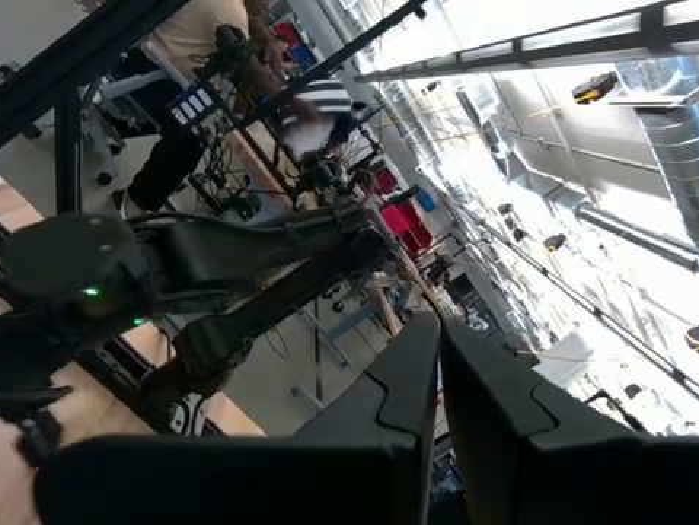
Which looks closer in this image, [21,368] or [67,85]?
[21,368]

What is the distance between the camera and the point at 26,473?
0.47m

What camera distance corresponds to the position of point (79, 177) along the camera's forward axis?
0.56 metres

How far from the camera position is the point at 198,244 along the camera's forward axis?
409 millimetres

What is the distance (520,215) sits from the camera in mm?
5325

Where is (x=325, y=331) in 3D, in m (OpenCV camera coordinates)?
(-0.181, 0.547, 3.768)

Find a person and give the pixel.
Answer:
(192,32)

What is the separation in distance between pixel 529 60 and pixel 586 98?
35.80 inches

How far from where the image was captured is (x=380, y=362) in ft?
0.26

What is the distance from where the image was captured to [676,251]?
11.287 ft

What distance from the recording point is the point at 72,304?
0.33 meters

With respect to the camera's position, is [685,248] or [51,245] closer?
[51,245]

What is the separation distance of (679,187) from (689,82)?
2.144 feet

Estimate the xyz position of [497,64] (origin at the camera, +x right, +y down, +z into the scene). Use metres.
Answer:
(0.986, -1.312, 3.051)

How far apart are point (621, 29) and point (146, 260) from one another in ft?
7.20

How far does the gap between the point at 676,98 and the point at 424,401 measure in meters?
2.87

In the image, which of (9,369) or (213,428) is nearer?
(9,369)

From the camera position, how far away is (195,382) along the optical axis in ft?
2.12
